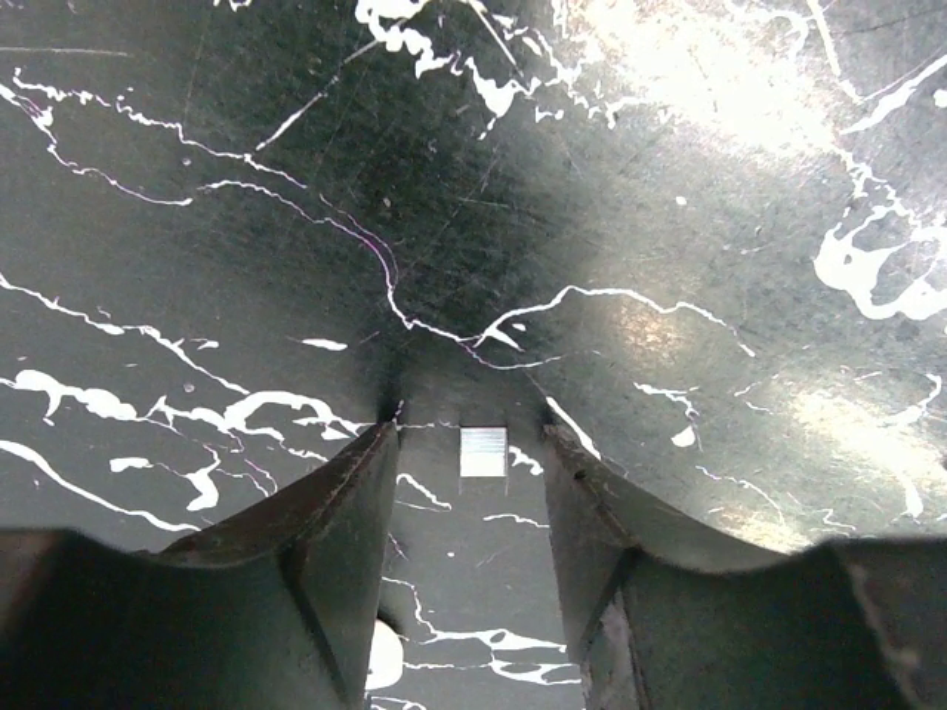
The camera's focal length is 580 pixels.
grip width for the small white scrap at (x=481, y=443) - 0.012 m
